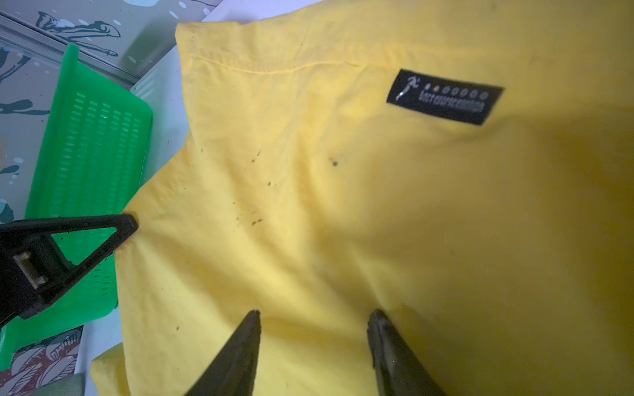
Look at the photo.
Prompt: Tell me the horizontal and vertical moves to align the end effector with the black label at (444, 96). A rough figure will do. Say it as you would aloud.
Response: Two inches to the right / three inches up

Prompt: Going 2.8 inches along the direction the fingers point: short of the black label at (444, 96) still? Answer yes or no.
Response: No

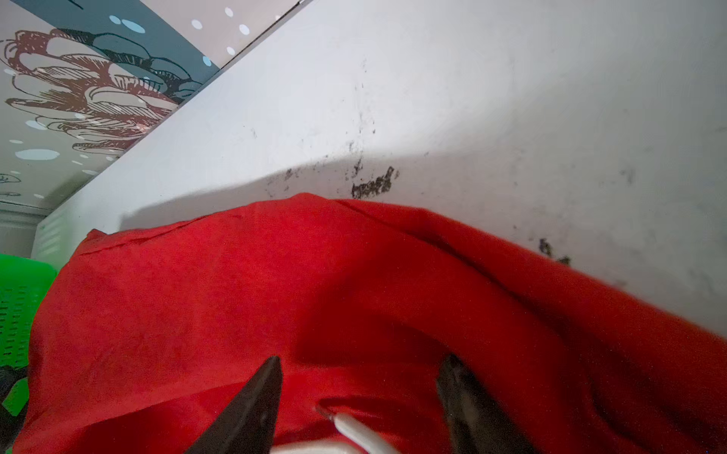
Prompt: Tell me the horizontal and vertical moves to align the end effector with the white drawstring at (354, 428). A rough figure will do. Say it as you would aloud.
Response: Zero inches to the left / one inch down

